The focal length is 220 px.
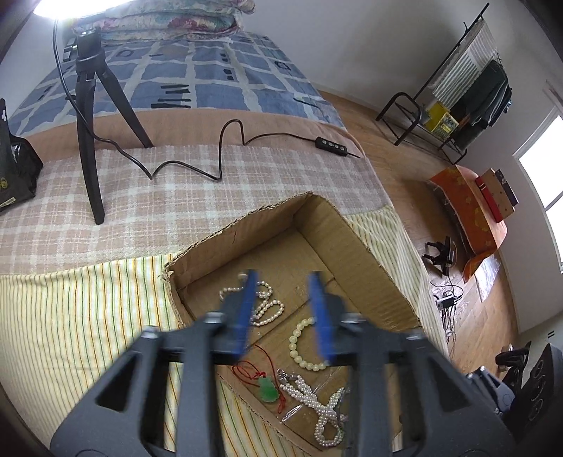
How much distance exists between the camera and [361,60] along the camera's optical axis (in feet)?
4.109

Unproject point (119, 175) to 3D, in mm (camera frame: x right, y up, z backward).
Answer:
(-204, 59, -210)

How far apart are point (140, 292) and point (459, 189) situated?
1668 mm

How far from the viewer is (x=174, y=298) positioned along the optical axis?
0.412 feet

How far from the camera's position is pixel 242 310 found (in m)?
0.082

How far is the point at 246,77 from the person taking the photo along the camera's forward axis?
0.497 metres

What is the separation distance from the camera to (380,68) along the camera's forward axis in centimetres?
132.7

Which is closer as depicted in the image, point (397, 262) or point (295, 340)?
point (295, 340)

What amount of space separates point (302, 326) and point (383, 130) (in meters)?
1.777

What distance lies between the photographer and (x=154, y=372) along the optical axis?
47 mm

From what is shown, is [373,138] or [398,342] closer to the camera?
[398,342]

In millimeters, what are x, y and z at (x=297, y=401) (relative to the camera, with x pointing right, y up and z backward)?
(15, -174, -156)

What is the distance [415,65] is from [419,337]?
2.190 meters

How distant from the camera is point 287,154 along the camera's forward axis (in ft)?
1.106

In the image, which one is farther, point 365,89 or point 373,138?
point 365,89

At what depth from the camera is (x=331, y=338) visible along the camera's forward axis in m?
0.070

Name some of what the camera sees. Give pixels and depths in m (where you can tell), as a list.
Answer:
- black tripod (89, 105)
- coiled pearl necklace (262, 306)
- green pendant (268, 388): 0.153 m
- black bag (13, 175)
- cream bead bracelet (302, 346)
- open cardboard box (337, 229): 0.222 m

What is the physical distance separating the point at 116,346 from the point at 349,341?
0.195 m
